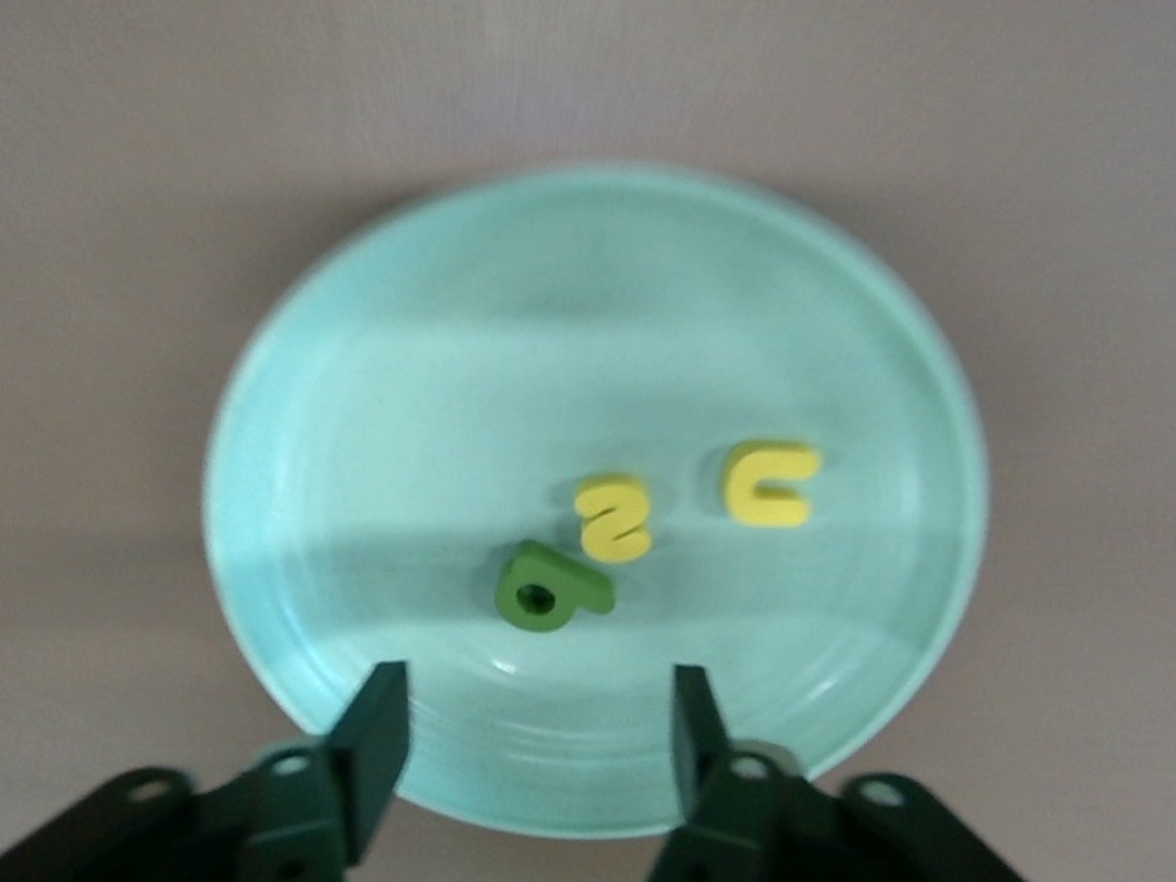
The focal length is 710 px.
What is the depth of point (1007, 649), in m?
0.23
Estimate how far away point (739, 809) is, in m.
0.10
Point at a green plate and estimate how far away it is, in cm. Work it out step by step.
Position in the image: (368, 386)
Edges: (231, 633), (958, 367)
Span in pixels = sqrt((958 - 231)^2 + (633 - 367)^2) = 774 px
Actual span: about 20.0 cm
Distance = focal length * actual span / span in pixels = 710 * 20.0 / 774 = 18.3 cm
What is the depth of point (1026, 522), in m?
0.21
